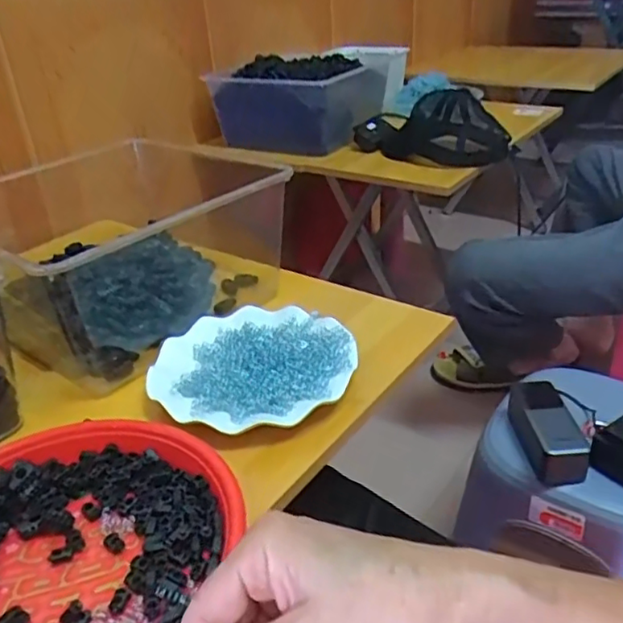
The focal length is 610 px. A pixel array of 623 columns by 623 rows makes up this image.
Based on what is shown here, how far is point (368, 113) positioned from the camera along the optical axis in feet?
3.936

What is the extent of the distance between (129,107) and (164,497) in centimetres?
122.7

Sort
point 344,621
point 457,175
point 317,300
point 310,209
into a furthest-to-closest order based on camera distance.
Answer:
point 310,209, point 457,175, point 317,300, point 344,621

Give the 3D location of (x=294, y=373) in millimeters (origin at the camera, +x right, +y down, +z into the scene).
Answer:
(-15, 55, 536)

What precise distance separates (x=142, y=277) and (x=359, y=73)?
711 mm

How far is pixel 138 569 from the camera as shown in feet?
1.280

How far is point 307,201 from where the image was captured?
135.6 cm

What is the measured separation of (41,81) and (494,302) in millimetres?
822

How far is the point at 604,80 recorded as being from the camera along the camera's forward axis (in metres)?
2.158

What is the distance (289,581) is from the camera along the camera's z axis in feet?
0.832

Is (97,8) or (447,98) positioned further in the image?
(97,8)

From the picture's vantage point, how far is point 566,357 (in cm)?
137.0

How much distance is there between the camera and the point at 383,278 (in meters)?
1.505

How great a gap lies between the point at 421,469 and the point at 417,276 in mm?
565

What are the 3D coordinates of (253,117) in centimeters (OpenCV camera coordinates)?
(-11.8, -39.2, 122.5)

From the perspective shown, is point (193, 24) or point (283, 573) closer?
point (283, 573)

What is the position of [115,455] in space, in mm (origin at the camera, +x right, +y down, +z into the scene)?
(-156, 114, 483)

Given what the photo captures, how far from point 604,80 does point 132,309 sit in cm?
211.0

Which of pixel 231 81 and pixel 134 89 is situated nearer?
pixel 231 81

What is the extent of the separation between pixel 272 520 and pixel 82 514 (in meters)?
0.226

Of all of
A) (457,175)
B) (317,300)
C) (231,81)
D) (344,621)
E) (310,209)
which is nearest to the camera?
(344,621)

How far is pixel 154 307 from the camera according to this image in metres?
0.660

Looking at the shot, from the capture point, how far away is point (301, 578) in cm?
25.1
